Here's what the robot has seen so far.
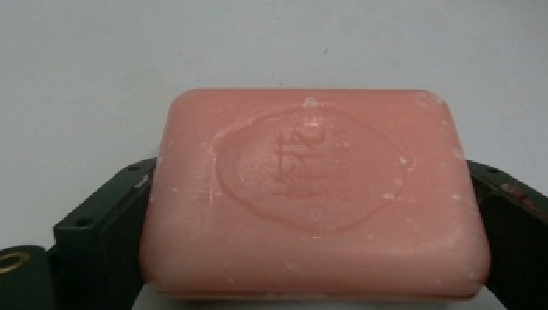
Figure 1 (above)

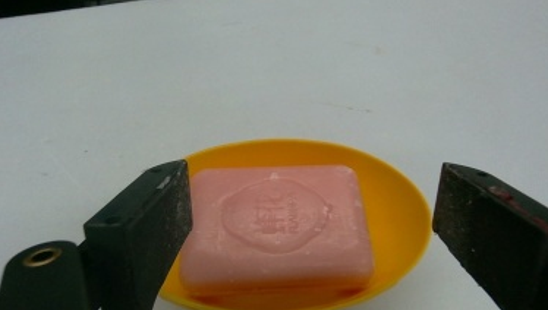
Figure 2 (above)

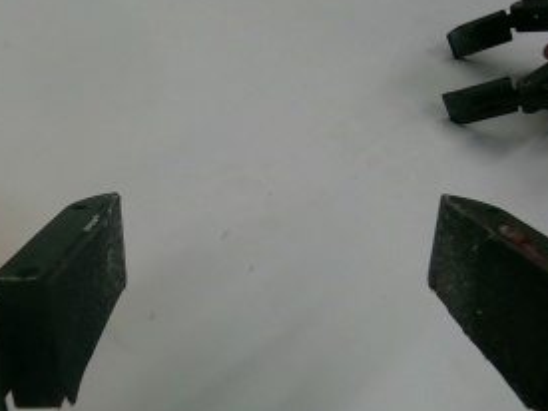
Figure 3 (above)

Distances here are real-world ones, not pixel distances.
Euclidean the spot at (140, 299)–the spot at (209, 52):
7 in
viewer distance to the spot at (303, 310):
8 in
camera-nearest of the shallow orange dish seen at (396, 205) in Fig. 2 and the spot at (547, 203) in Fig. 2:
the shallow orange dish seen at (396, 205) in Fig. 2
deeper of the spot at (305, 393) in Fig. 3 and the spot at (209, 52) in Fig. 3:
the spot at (209, 52) in Fig. 3
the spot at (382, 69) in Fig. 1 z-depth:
5 in
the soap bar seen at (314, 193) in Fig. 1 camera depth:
3 in
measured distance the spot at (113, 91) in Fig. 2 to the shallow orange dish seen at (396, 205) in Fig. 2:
8 in
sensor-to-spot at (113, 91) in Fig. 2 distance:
10 in
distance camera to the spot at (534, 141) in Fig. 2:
9 in
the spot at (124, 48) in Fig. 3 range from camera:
11 in
